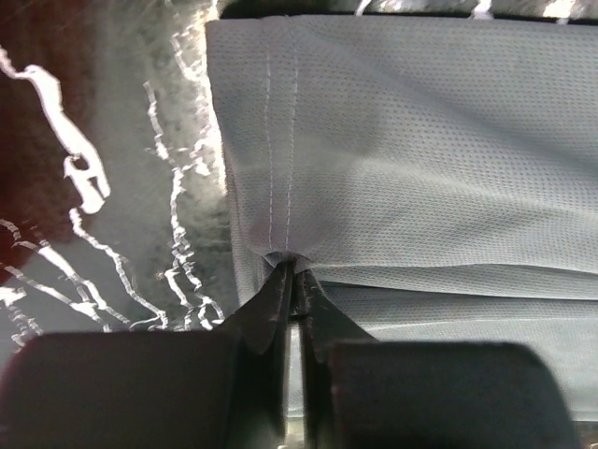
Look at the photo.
Figure out the depth difference between point (461, 332) and the closer point (178, 154)
(in inches) Answer in a sentence.
Depth difference is 1.9 inches.

Camera distance of point (365, 25)? (in inches) Answer in a sentence.
The depth is 3.9 inches.

Tell me if point (406, 32) is farther away than point (506, 392). Reply YES or NO.
YES.

If I'm looking through this camera, how far away is point (249, 58)? (in inches) Tell me briefly.
4.0 inches.

How far does point (77, 145) lie from the point of view of this shot? (in inches) Tell me briefly.
Roughly 4.8 inches.

